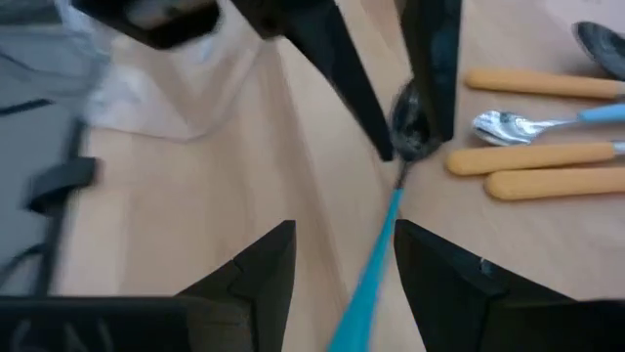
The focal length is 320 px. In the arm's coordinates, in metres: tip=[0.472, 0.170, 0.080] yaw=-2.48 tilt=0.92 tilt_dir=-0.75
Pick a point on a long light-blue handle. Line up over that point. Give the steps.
Long light-blue handle: pixel (376, 264)
Spot straight below the gripper: (360, 283)
Offset right in the picture ≈ 0.009 m
Offset up in the picture ≈ 0.010 m
Picture right, in the arm's axes = (cos(yaw), sin(yaw)) = (cos(-2.48), sin(-2.48)) = (-0.789, -0.614)
Picture up, in the arm's axes = (-sin(yaw), cos(yaw)) = (0.614, -0.789)
Move = offset right × picture right + offset up × picture up = 0.009 × (-0.789, -0.614) + 0.010 × (0.614, -0.789) = (-0.001, -0.013) m
New position = tip + move = (0.472, 0.170) + (-0.001, -0.013) = (0.471, 0.157) m
Length of the move = √((-0.001)² + (-0.013)²) = 0.013 m
Lined up before moving (within 0.02 m)? 0.013 < 0.02, so yes
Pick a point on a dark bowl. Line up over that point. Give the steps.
Dark bowl: pixel (410, 127)
Spot straight below the gripper: (360, 283)
Offset right in the picture ≈ 0.041 m
Offset up in the picture ≈ 0.097 m
Picture right, in the arm's axes = (cos(yaw), sin(yaw)) = (cos(-2.48), sin(-2.48)) = (-0.789, -0.614)
Picture up, in the arm's axes = (-sin(yaw), cos(yaw)) = (0.614, -0.789)
Move = offset right × picture right + offset up × picture up = 0.041 × (-0.789, -0.614) + 0.097 × (0.614, -0.789) = (0.027, -0.102) m
New position = tip + move = (0.472, 0.170) + (0.027, -0.102) = (0.499, 0.068) m
Length of the move = √(0.027² + (-0.102)²) = 0.106 m
Lined up before moving (within 0.02 m)? 0.106 ≥ 0.02, so no
